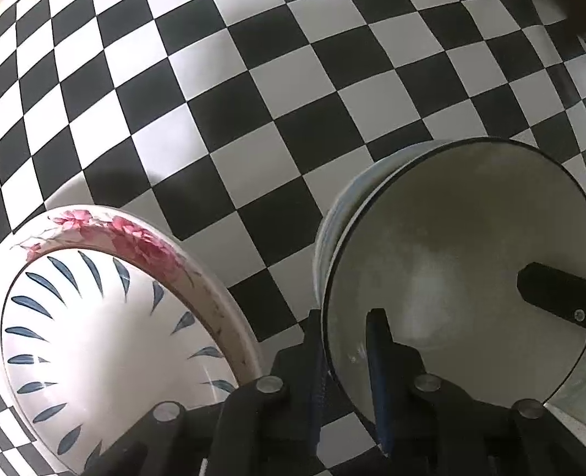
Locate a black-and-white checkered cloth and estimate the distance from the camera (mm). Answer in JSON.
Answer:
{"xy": [287, 77], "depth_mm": 197}

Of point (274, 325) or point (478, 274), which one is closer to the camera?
point (478, 274)

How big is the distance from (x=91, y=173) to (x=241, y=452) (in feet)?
0.689

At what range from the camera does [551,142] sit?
198mm

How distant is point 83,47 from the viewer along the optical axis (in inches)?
7.64

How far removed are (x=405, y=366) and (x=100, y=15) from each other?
304 millimetres

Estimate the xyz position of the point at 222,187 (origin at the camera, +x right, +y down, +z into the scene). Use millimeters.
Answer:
(-43, -30, 200)

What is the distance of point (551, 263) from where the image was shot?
0.371ft

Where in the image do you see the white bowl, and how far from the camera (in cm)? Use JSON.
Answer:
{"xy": [458, 264], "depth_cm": 14.1}

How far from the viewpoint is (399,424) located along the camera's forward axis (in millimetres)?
64

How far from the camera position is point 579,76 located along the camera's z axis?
19.4cm

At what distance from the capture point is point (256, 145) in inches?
7.84

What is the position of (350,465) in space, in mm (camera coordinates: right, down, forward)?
(37, 173, 210)

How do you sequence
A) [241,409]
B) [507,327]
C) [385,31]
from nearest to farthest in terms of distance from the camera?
[241,409]
[507,327]
[385,31]

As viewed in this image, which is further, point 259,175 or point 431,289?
point 259,175

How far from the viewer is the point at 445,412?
0.204ft

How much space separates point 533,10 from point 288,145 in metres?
0.258

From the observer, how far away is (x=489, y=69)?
19.5 cm

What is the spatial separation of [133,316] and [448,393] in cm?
18.1
